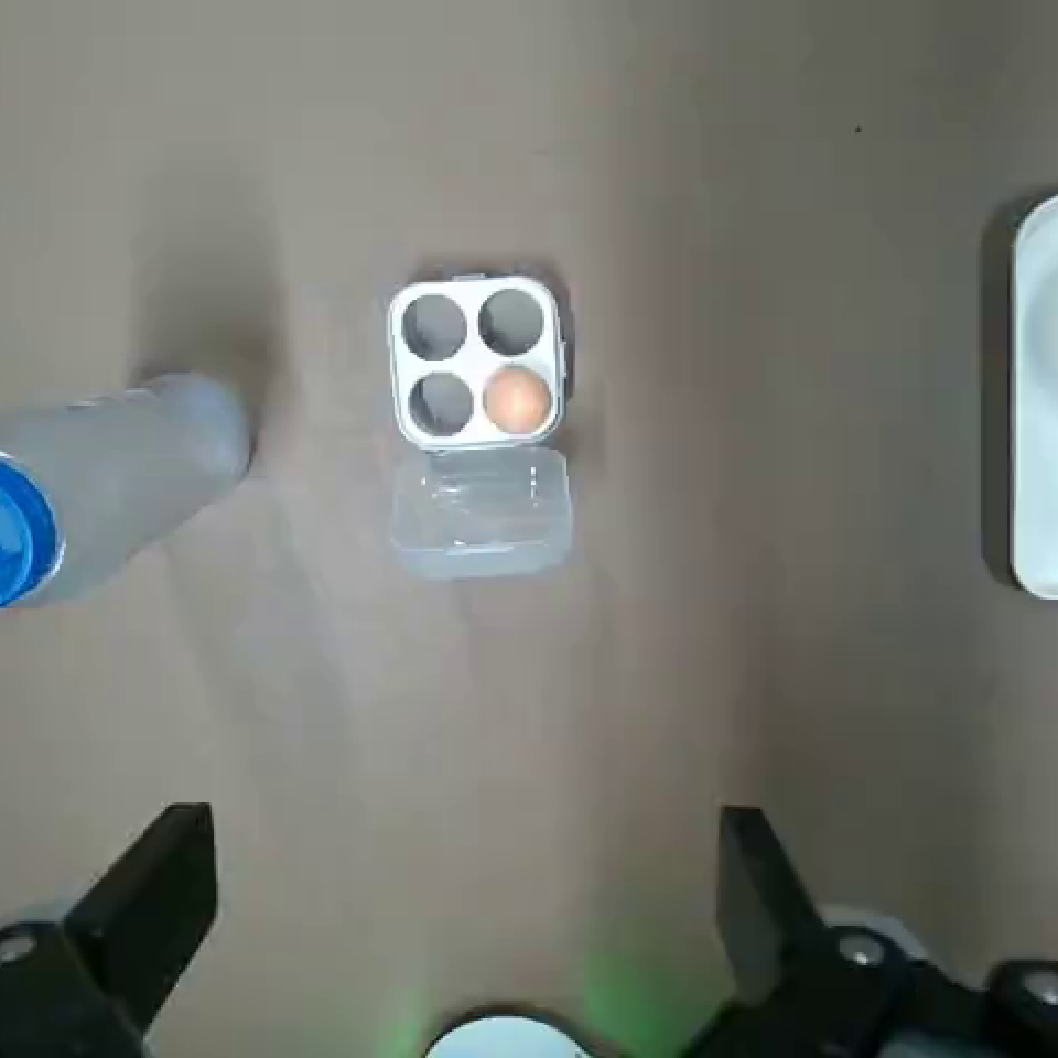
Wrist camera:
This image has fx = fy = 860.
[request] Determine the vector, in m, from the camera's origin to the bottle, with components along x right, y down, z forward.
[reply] (-0.196, -0.014, 0.343)
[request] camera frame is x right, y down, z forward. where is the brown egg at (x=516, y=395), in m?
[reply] (0.000, -0.086, 0.508)
